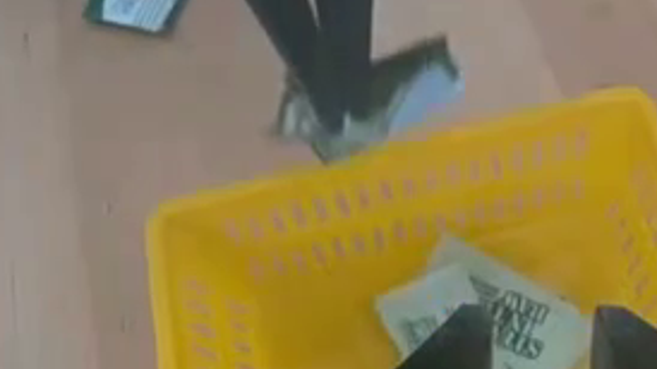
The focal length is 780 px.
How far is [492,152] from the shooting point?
231 mm

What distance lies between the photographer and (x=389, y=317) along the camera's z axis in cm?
25.0

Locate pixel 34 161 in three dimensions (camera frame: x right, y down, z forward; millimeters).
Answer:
(-112, -8, 325)

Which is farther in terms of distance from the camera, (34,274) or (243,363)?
(34,274)

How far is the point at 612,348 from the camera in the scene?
0.089m

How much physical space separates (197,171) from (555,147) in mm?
140

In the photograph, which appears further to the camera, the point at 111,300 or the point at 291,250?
the point at 111,300

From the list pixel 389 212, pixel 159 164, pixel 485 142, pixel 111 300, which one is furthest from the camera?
pixel 159 164

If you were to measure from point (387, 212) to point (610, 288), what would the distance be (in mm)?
80

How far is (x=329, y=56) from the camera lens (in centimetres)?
17.2

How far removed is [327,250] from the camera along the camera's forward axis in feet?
0.847

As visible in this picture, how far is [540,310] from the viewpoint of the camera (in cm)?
24.2

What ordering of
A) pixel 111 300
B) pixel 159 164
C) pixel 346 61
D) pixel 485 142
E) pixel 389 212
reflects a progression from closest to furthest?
pixel 346 61
pixel 485 142
pixel 389 212
pixel 111 300
pixel 159 164

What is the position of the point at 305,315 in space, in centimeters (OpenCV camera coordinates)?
(-0.7, 4.5, 26.8)

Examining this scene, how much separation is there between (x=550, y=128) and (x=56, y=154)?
0.196 metres

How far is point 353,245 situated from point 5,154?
153 mm

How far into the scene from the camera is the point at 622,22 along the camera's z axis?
30.0 centimetres

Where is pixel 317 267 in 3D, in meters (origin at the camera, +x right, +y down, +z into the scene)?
(-0.003, 0.028, 0.265)

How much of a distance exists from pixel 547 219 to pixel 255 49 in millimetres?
142

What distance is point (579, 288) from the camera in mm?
251

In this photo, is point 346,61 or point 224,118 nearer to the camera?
point 346,61

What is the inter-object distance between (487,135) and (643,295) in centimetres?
7.3

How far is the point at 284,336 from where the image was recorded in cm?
26.6
